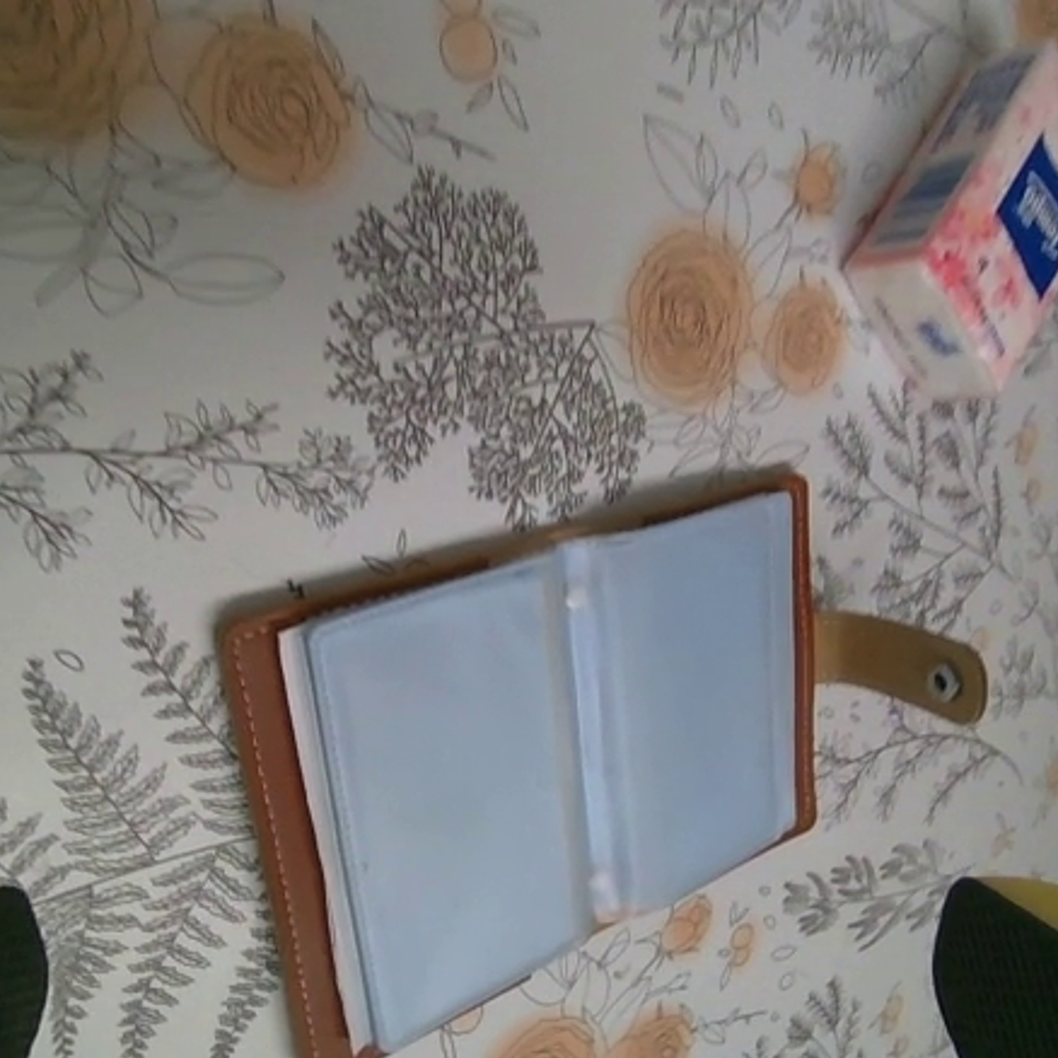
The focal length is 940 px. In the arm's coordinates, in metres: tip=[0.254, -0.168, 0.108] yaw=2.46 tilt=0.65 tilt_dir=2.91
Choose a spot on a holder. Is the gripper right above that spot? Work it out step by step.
Holder: pixel (547, 774)
Where the gripper would land: (191, 694)
Offset right in the image ≈ 0.072 m
Offset up in the image ≈ -0.029 m
Image right, in the arm's axes = (cos(yaw), sin(yaw)) = (cos(2.46), sin(2.46)) = (-0.777, 0.630)
Image up, in the arm's axes = (-sin(yaw), cos(yaw)) = (-0.630, -0.777)
Move = offset right × image right + offset up × image up = 0.072 × (-0.777, 0.630) + (-0.029) × (-0.630, -0.777) = (-0.038, 0.068) m
Target = tip + move = (0.254, -0.168) + (-0.038, 0.068) = (0.216, -0.100) m
Length of the move = √((-0.038)² + 0.068²) = 0.078 m
Lined up (within 0.02 m)? 0.078 ≥ 0.02, so no
